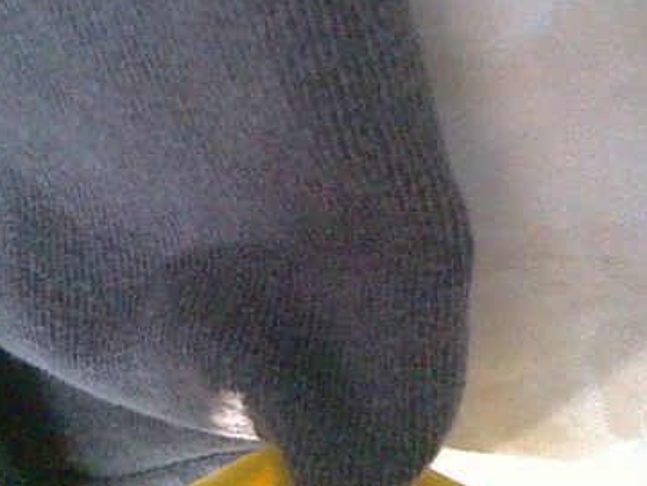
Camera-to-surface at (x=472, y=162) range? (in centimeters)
6.7 cm
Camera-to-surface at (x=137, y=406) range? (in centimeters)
10.6 cm
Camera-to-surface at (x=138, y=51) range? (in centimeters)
7.2 cm
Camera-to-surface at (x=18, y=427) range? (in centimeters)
13.4 cm
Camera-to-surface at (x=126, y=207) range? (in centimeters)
8.9 cm
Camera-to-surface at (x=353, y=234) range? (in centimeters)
7.7 cm
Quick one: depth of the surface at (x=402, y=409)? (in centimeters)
8.3 cm
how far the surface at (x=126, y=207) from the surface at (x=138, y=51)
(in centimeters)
2.3 cm
